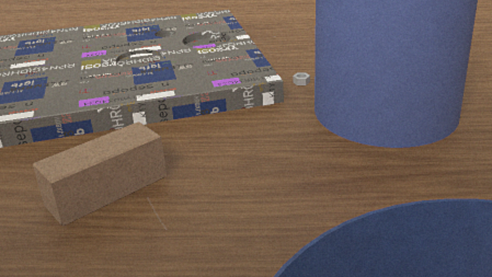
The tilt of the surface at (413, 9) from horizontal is 90 deg.
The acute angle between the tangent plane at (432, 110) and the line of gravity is 0 deg.
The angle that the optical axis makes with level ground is 31 deg.
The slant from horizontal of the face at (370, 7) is 90 deg.
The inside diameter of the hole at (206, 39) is 3 cm.
